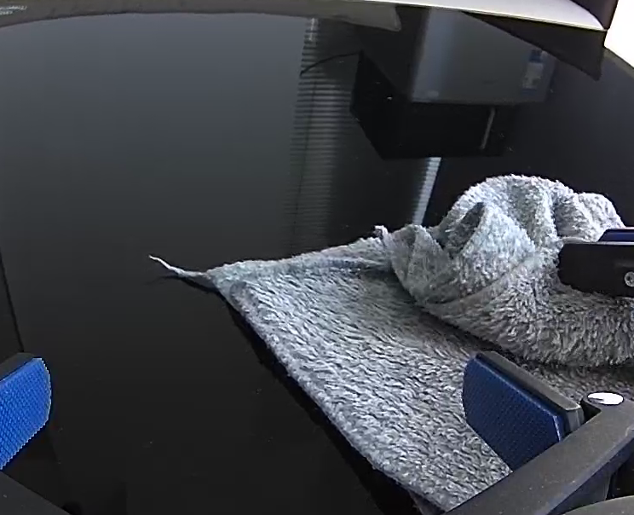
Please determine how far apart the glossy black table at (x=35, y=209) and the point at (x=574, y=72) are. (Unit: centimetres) Approx. 42.8 centimetres.
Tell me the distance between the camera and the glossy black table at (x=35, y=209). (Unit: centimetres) Approx. 26.3 centimetres.
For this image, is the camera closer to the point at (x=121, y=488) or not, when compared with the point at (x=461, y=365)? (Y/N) Y.
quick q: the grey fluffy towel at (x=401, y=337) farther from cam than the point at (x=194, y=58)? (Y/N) N.
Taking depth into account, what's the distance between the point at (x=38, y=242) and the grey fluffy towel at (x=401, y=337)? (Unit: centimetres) Approx. 15.1 centimetres.
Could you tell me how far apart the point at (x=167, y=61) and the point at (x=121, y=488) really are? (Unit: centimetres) Approx. 29.3 centimetres.
